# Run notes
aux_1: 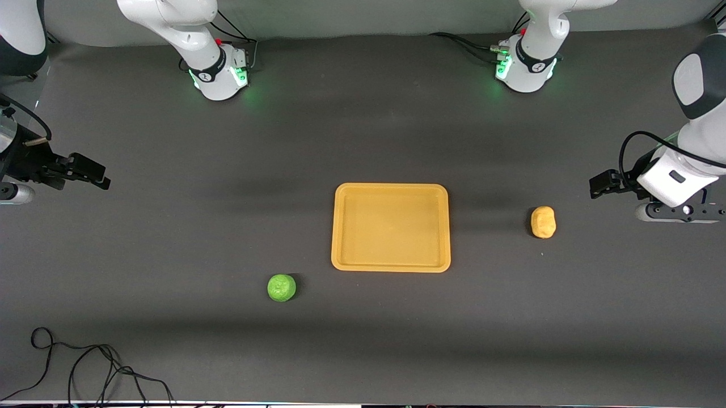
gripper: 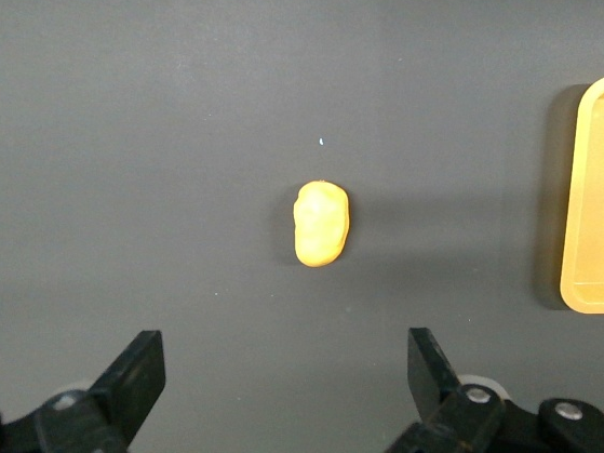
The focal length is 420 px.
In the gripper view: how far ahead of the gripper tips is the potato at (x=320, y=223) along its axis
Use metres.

Counting only the direction the gripper points, the potato at (x=320, y=223) is ahead of the jaw tips by 0.260 meters.

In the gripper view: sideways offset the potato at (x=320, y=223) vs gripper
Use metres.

The lateral shift required before the jaws line up with the potato at (x=320, y=223) is 0.017 meters right.

